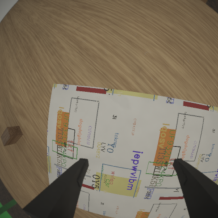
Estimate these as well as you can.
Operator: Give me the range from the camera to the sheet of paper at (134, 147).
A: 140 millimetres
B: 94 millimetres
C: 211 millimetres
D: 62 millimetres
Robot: A
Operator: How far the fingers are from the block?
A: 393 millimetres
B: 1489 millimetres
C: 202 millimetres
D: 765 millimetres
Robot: C
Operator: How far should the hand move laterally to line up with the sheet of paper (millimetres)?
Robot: 6 millimetres to the right
